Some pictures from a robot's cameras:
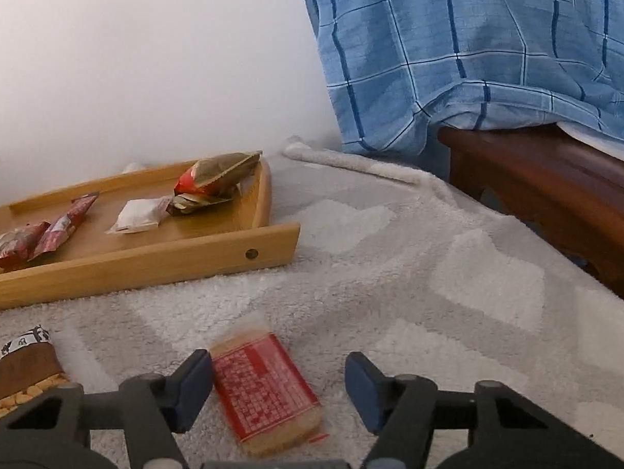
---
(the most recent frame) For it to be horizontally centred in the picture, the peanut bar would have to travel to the right.
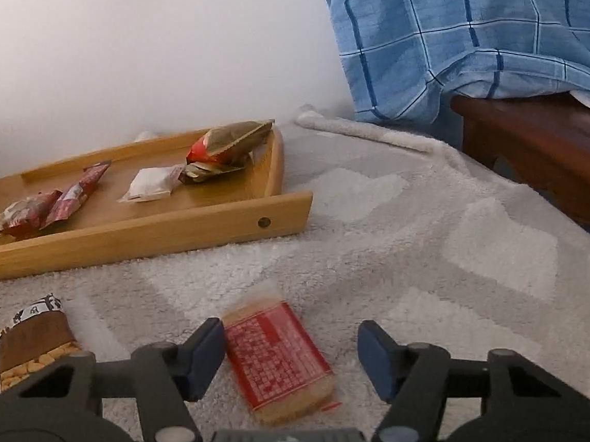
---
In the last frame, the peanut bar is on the left.
